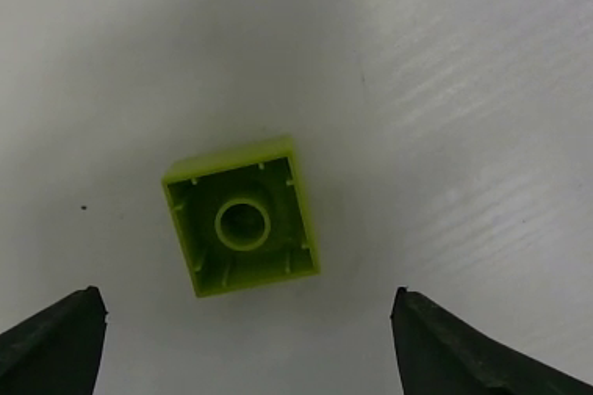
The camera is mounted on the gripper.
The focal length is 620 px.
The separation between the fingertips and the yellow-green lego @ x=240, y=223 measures 21 millimetres.
